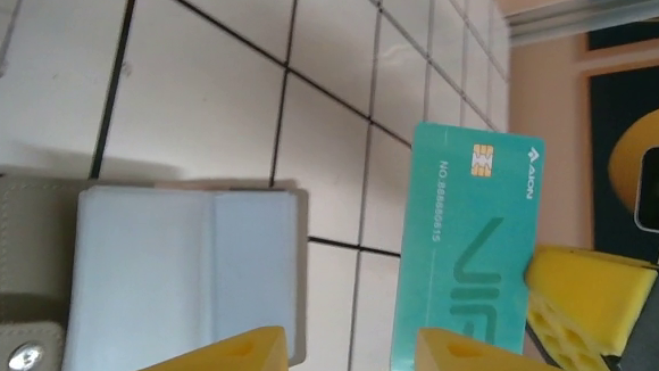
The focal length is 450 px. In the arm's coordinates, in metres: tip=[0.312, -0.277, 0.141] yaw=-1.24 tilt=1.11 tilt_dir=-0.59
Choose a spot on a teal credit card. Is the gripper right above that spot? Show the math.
Teal credit card: pixel (466, 250)
Going straight down, the gripper lands at: (58, 300)
Gap right in the picture: about 0.074 m
Gap up in the picture: about 0.018 m
Picture right, in the arm's axes = (cos(yaw), sin(yaw)) = (cos(-1.24), sin(-1.24)) = (0.325, -0.946)
Picture up, in the arm's axes = (-sin(yaw), cos(yaw)) = (0.946, 0.325)
Move = gap right * picture right + gap up * picture up = 0.074 * (0.325, -0.946) + 0.018 * (0.946, 0.325) = (0.041, -0.064) m
Goal = tip + move = (0.312, -0.277) + (0.041, -0.064) = (0.353, -0.341) m
Length of the move = sqrt(0.041^2 + (-0.064)^2) = 0.076 m
Lined up (within 0.02 m)? 0.076 >= 0.02, so no
